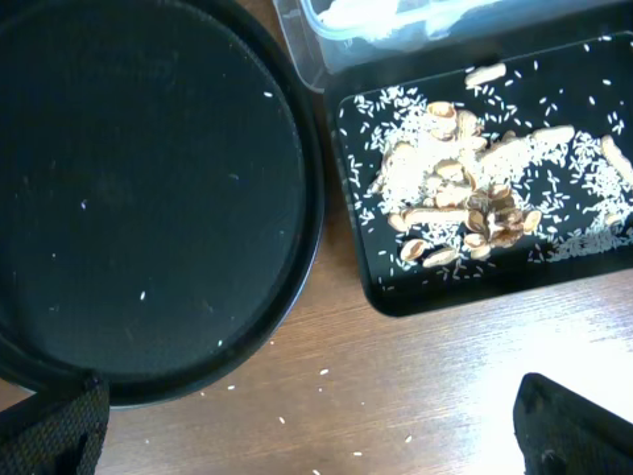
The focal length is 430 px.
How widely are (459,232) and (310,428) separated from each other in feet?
0.68

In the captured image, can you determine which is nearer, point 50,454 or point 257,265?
point 50,454

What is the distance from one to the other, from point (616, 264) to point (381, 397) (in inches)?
8.51

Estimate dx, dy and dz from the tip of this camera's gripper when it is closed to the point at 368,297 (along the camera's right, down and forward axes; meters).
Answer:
(0.041, 0.010, 0.228)

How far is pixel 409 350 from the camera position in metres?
0.36

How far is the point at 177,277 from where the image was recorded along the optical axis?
0.36 m

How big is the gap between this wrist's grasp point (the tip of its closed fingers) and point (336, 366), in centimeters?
27.9

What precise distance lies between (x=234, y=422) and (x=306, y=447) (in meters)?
0.07

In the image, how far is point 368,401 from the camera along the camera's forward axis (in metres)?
0.36

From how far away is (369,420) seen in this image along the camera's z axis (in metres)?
0.36

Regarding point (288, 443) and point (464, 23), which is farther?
point (288, 443)

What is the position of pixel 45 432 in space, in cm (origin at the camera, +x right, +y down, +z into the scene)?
(-4.7, 3.4, 7.3)

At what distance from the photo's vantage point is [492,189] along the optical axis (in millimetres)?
345

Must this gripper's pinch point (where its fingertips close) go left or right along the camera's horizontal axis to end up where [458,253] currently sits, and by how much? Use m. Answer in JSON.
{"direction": "right", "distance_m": 0.117}

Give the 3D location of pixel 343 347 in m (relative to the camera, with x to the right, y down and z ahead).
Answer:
(0.023, 0.093, 0.362)

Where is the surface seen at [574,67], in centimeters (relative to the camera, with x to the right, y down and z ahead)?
(20.7, -13.6, 34.4)

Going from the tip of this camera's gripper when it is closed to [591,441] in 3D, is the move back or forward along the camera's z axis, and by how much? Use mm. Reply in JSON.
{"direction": "back", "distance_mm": 25}

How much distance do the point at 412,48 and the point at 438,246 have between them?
0.16m

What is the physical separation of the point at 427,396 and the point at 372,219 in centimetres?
15.6

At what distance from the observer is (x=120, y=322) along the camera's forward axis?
1.191 feet

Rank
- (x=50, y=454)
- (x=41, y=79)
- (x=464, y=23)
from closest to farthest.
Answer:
(x=50, y=454), (x=464, y=23), (x=41, y=79)

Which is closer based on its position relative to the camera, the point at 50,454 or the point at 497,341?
the point at 50,454

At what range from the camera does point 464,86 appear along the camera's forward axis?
1.136 ft

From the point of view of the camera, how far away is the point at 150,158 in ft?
1.17

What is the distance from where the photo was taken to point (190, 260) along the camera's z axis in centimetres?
35.9

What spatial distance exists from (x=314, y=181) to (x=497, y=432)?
260 millimetres

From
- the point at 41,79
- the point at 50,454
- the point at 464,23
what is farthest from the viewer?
the point at 41,79
